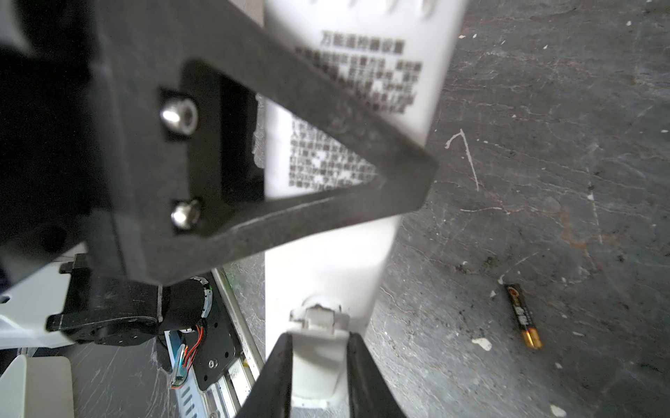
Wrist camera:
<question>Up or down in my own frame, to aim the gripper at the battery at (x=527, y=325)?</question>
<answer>down</answer>
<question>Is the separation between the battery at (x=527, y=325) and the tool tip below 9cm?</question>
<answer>no</answer>
